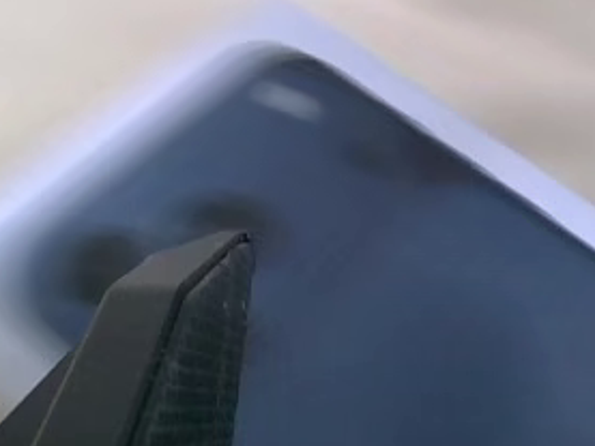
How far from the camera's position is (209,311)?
0.084 metres

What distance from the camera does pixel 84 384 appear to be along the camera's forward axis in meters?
0.070

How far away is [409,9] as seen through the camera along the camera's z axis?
27.5cm

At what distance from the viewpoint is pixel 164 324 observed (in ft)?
0.245

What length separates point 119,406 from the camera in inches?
2.66
